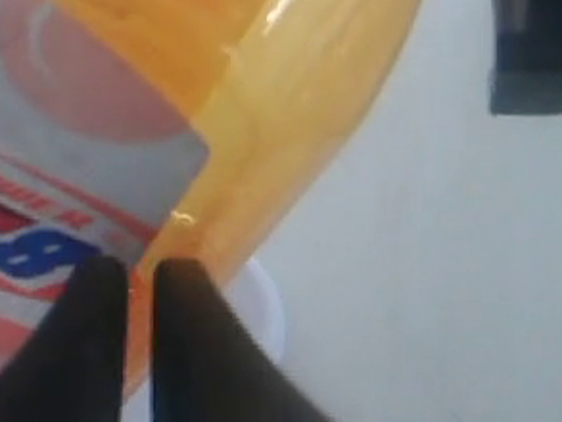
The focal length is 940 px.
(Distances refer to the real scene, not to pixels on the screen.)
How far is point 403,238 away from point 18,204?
248 millimetres

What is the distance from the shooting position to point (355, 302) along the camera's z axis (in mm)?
331

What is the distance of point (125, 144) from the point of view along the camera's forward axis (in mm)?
109

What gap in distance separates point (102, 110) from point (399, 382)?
0.231 m

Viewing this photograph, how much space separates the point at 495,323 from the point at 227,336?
0.261 metres

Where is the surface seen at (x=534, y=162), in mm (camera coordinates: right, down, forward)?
(102, -21, 403)

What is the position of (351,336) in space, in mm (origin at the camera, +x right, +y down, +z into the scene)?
(23, 41, 322)

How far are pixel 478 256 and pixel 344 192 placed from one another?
0.053m

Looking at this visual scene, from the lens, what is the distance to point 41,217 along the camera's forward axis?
11.9 centimetres

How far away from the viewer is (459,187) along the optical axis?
1.245ft

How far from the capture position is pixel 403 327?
1.091 feet

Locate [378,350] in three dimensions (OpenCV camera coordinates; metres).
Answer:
(0.031, 0.045, 0.323)

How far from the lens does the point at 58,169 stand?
0.112 meters

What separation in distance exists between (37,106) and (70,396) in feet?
0.116

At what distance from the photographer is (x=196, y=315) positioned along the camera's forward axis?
0.106 m

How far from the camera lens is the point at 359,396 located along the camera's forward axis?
1.020 ft

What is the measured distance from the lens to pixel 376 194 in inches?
14.23

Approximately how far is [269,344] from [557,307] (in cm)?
11.6
